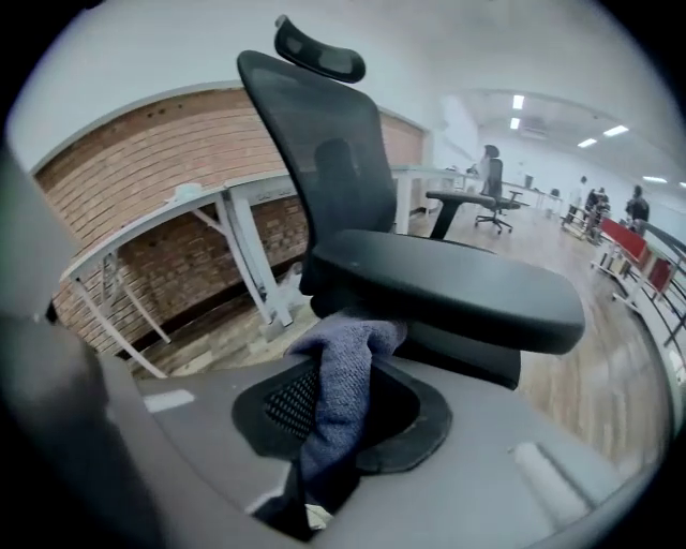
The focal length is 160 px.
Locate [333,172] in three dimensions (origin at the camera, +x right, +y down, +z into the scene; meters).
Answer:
(-0.030, -0.227, 0.323)

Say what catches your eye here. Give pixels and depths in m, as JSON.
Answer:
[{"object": "armrest", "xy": [451, 288], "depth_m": 0.105}, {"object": "cloth", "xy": [344, 391], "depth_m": 0.080}]

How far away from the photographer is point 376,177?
1.495 feet

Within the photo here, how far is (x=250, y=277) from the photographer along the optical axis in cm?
71.1

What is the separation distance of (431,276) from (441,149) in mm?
3321

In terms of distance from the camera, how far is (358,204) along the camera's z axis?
1.306 feet

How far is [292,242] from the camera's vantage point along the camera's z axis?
50.92 inches

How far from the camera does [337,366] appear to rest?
0.276 feet

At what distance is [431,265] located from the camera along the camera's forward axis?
12.0 cm

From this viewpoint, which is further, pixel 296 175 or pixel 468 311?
pixel 296 175

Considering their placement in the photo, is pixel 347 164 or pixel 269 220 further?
pixel 269 220

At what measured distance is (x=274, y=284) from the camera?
0.726 meters

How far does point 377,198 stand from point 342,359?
488 mm

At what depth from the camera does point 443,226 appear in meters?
0.556

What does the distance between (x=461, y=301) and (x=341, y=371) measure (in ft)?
0.276

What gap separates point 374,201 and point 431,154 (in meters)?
2.684

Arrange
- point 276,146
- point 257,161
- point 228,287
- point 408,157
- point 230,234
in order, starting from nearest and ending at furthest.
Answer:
point 276,146
point 230,234
point 257,161
point 228,287
point 408,157

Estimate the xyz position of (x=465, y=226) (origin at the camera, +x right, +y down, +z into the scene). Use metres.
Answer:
(1.801, -0.729, 2.096)
